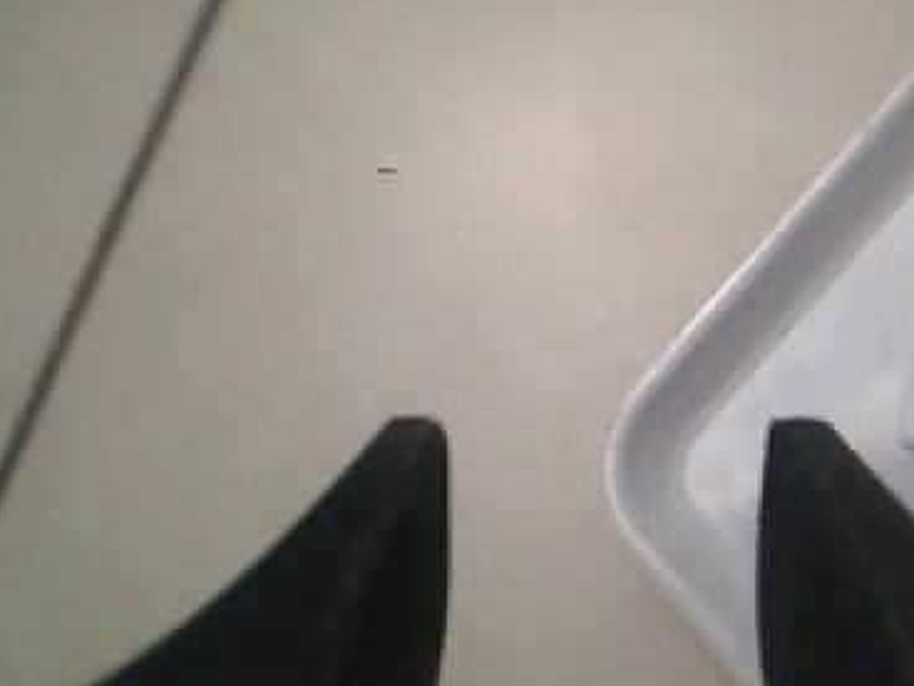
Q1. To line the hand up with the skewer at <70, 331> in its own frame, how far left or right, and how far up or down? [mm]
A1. left: 191 mm, then down: 134 mm

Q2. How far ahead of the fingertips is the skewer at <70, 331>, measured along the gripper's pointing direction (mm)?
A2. ~297 mm

